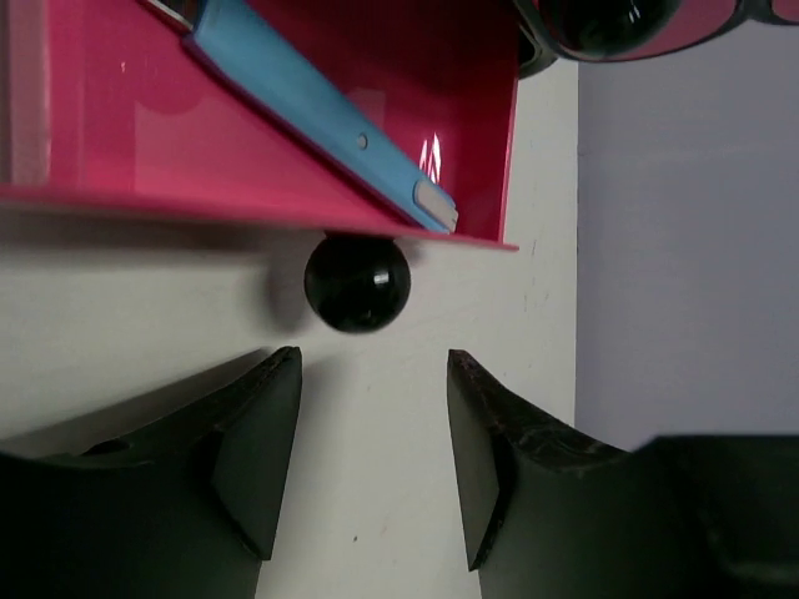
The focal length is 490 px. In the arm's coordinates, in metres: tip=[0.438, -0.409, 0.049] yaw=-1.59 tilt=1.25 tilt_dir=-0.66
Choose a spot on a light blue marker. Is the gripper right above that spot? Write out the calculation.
Light blue marker: pixel (312, 107)
Spot straight below the gripper: (294, 353)
Gap right in the image ≈ -0.018 m (as if seen from straight overhead; perspective puts the point's pixel right of the landing spot)
Gap up in the image ≈ 0.072 m
Image right, in the arm's axes = (cos(yaw), sin(yaw)) = (cos(-1.59), sin(-1.59)) = (-0.019, -1.000)
Image up, in the arm's axes = (-sin(yaw), cos(yaw)) = (1.000, -0.019)
Move = gap right * image right + gap up * image up = -0.018 * (-0.019, -1.000) + 0.072 * (1.000, -0.019) = (0.072, 0.017) m
Target = tip + move = (0.438, -0.409) + (0.072, 0.017) = (0.510, -0.392) m
Length of the move = sqrt(0.072^2 + 0.017^2) = 0.074 m
Lined up (within 0.02 m)? 0.074 >= 0.02, so no
